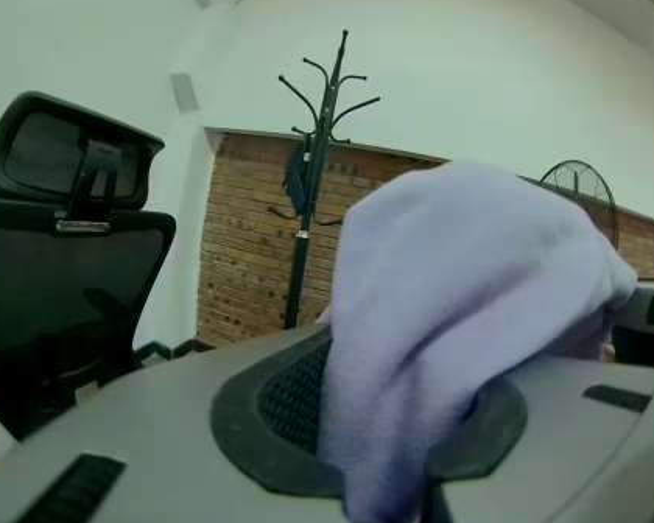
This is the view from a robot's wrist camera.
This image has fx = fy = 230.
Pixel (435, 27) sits 790 mm from the camera.
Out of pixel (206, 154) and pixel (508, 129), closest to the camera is pixel (508, 129).
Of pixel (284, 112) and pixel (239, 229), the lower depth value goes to pixel (284, 112).
